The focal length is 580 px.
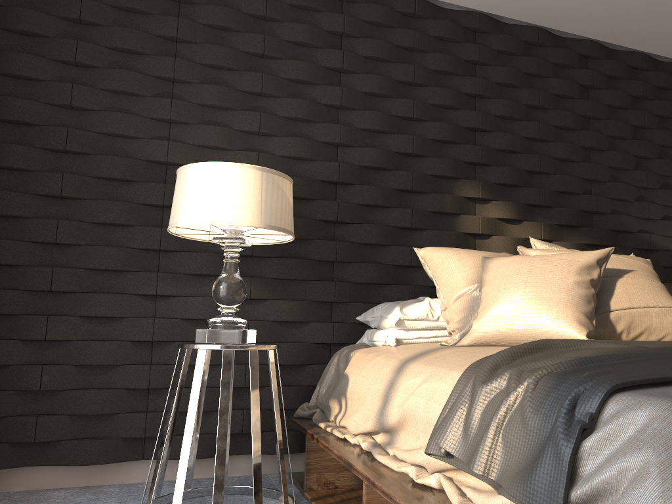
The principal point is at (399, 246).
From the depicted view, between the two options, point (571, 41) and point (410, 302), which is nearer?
point (410, 302)

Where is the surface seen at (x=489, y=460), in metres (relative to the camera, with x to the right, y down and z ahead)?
(0.19, 0.45, 1.22)

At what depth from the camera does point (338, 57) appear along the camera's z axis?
117 inches

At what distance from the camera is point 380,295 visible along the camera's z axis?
2918mm

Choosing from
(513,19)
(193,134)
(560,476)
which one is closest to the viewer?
(560,476)

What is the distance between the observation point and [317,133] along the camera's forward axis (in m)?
2.90

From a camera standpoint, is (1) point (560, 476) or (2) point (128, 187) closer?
(1) point (560, 476)

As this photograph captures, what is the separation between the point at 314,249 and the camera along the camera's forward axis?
9.22 feet

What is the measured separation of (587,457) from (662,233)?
2.99 metres

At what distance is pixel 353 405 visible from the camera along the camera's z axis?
2209mm

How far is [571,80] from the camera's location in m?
3.55

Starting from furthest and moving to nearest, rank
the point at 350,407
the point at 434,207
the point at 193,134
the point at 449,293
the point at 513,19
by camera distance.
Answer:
the point at 513,19 > the point at 434,207 > the point at 193,134 > the point at 449,293 > the point at 350,407

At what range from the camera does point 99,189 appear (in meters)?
2.51

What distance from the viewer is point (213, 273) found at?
2.60 m

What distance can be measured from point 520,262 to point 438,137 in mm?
1189

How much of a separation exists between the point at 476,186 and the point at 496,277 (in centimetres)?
111

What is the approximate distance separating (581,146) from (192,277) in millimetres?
2356

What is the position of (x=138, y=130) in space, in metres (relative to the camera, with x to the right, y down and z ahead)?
(-1.17, -0.51, 2.58)

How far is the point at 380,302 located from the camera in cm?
291

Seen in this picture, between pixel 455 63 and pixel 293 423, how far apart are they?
81.7 inches

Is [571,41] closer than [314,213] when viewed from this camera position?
No

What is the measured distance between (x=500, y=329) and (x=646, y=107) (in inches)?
96.9

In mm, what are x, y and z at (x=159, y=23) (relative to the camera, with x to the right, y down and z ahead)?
(-1111, -1028, 2671)
